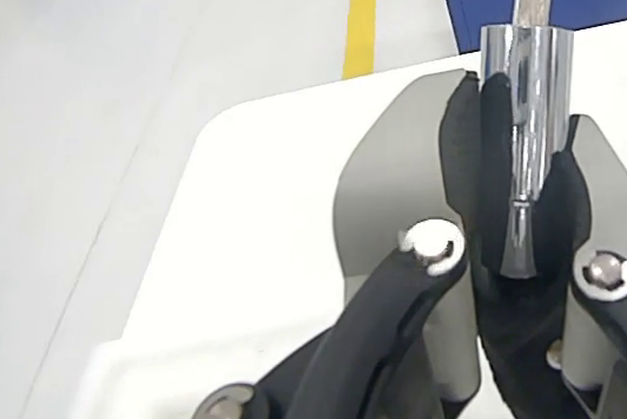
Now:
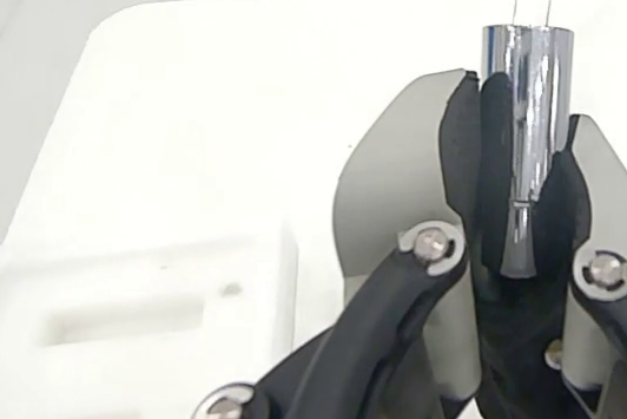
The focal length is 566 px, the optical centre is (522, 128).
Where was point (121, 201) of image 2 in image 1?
[225, 287]
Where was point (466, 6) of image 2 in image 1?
hidden
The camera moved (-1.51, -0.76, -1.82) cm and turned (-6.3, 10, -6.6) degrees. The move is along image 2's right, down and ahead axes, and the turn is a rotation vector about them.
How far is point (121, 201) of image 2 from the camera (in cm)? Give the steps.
Same point in image 1: (225, 287)
Lens distortion: too large to triangulate
Estimated depth ~ 43.6 cm
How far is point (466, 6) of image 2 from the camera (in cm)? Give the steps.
Same point in image 1: hidden, so can't triangulate
Estimated depth ~ 62.8 cm
